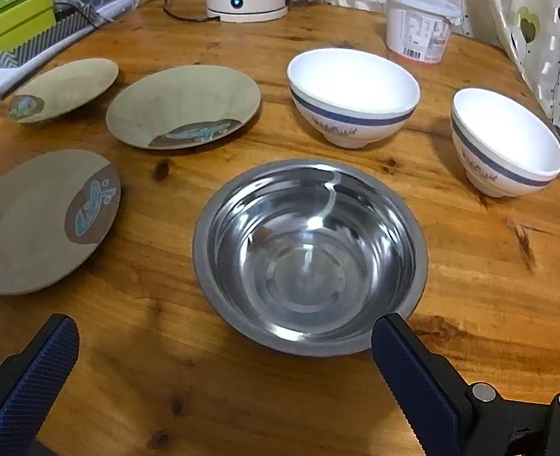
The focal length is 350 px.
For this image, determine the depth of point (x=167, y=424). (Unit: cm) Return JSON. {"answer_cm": 15.8}
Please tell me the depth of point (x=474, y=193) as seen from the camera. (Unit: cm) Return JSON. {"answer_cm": 27.4}
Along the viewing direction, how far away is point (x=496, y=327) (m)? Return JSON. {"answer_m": 0.198}
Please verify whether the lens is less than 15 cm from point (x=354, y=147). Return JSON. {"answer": false}
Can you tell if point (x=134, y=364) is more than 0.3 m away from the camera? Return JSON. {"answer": false}
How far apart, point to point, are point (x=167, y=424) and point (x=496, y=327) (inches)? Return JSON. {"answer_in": 8.3}
